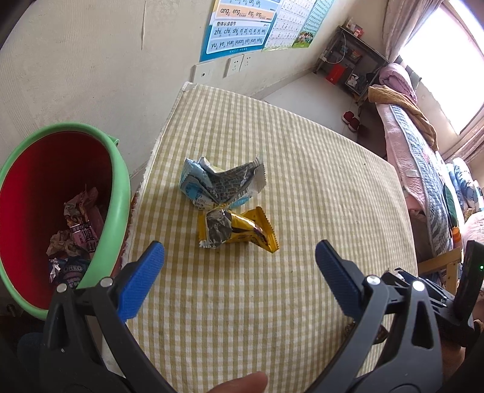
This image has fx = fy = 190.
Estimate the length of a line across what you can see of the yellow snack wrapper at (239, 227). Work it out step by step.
Real size: about 7.7 cm
Edge pixels: (197, 224), (273, 230)
Size in pixels = sqrt((273 - 197)^2 + (230 - 224)^2) = 76 px
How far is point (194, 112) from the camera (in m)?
0.26
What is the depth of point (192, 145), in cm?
22.9
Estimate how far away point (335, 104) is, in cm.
150.4
